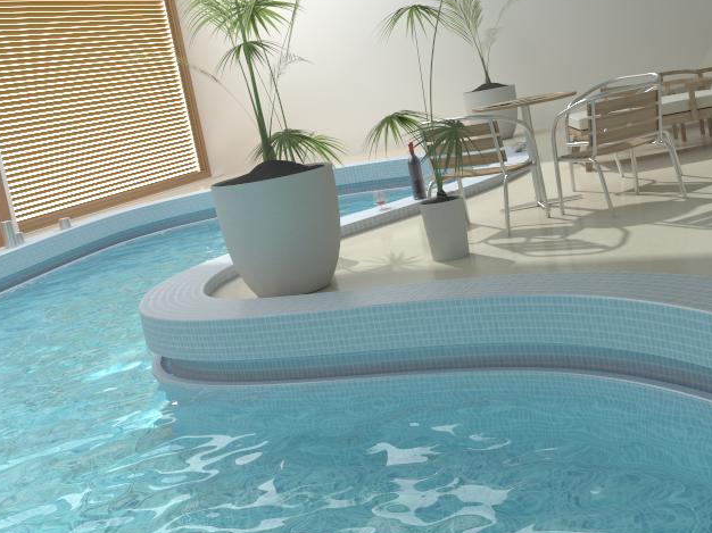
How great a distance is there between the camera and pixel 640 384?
378 cm

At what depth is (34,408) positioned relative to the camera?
17.0 feet

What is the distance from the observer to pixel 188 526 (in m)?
3.36

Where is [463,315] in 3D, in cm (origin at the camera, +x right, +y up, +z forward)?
(46, -21, 428)

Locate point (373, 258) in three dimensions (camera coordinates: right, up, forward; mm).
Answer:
(106, 49, 6003)

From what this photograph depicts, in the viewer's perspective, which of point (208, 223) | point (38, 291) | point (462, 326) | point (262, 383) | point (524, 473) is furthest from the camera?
point (208, 223)

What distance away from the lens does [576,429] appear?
3.50 metres

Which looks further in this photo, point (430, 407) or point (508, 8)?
point (508, 8)

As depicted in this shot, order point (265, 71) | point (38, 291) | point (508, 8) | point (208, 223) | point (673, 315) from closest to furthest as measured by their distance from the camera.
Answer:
point (673, 315), point (38, 291), point (208, 223), point (508, 8), point (265, 71)

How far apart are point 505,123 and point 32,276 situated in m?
5.72

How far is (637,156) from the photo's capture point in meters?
8.32

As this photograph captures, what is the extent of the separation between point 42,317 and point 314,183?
3.38m

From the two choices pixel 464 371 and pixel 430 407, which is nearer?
pixel 430 407

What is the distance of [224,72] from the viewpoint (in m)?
14.9

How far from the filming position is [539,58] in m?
12.9

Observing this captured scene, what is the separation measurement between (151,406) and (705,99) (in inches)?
203

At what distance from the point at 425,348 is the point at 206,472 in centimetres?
117

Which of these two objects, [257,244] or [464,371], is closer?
[464,371]

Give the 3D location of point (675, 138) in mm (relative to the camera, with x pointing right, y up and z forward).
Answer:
(2899, 1164, 8980)

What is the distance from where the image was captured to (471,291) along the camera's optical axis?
433 centimetres

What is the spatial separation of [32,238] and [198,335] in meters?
6.05

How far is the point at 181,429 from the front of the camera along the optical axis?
4.38 metres

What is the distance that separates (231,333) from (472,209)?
286 cm
